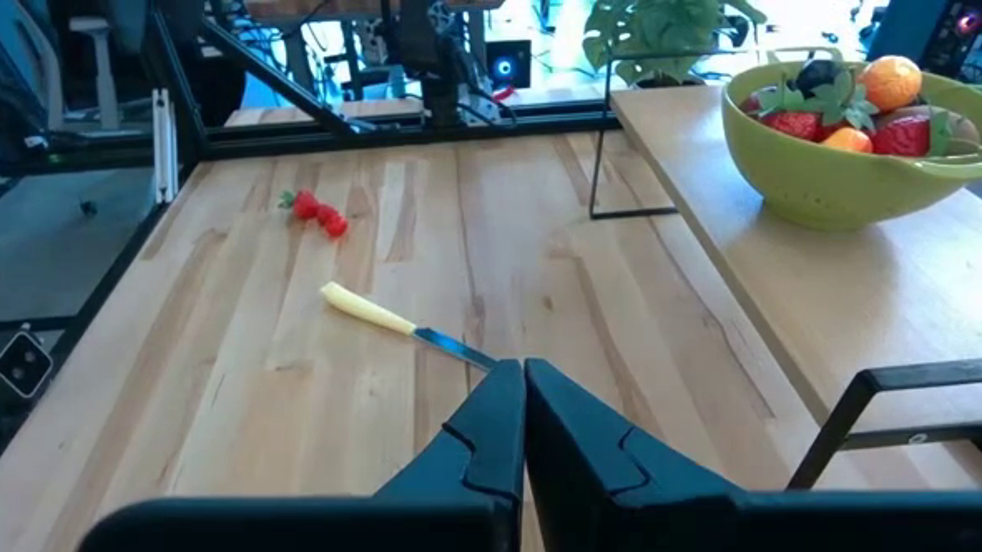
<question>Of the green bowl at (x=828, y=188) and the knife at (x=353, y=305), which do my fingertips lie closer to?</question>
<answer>green bowl</answer>
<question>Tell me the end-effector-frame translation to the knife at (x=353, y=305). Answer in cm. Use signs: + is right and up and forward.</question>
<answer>[-13.1, -13.0, 38.0]</answer>
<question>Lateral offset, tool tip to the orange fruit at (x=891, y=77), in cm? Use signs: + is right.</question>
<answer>21.2</answer>
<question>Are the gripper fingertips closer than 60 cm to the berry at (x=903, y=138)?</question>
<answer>yep</answer>
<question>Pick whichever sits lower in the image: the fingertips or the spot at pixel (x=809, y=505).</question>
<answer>the spot at pixel (x=809, y=505)</answer>
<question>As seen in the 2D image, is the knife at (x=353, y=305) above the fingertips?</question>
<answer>yep</answer>
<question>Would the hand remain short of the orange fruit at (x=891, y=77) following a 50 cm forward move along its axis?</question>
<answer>nope</answer>
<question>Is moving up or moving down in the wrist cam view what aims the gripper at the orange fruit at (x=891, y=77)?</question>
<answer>up</answer>
